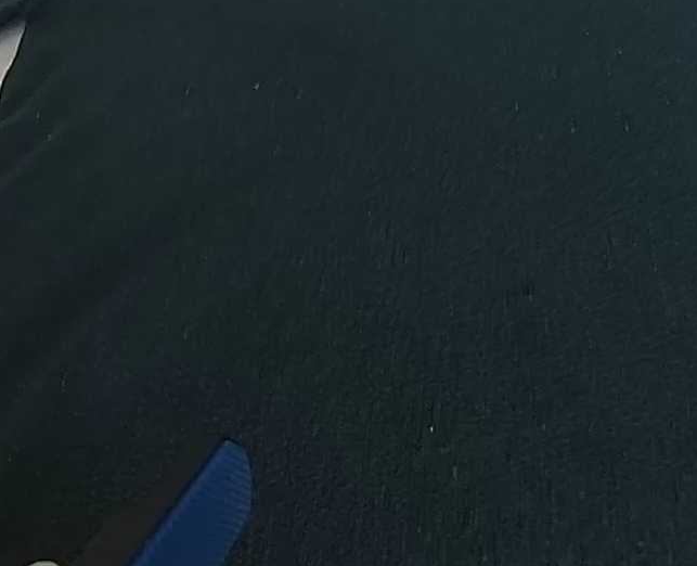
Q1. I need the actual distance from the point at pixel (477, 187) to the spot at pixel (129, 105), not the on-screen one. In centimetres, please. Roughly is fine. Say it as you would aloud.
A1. fifteen centimetres

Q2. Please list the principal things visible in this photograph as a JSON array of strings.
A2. ["dark fabric", "blue ridged gripper finger"]

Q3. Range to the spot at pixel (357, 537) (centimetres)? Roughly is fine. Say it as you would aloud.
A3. sixteen centimetres

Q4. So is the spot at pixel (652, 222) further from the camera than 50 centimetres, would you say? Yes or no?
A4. no

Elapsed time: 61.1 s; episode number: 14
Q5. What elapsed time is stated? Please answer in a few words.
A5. 61.1 s

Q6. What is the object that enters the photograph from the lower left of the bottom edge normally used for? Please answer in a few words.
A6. Gripping and holding objects

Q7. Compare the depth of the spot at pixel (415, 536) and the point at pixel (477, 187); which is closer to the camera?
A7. the spot at pixel (415, 536)

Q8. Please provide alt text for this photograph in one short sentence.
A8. A close view of dark fabric with a blue, ridged gripper finger at the lower left.

